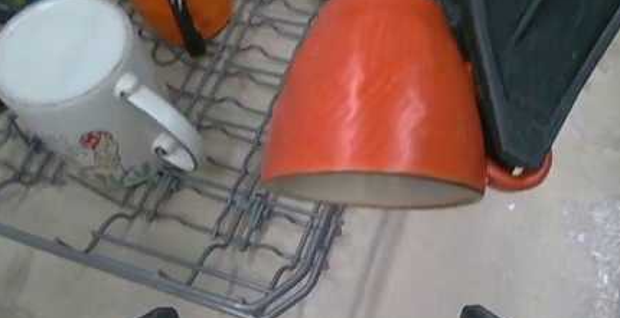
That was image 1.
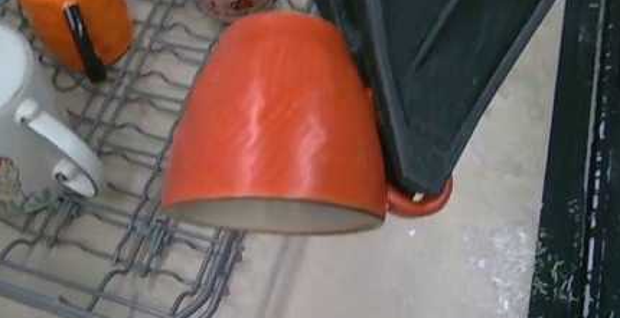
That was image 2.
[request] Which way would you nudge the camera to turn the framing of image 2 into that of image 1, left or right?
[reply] Left
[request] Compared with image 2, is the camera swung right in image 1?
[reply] No
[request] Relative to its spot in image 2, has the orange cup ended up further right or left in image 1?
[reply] Right
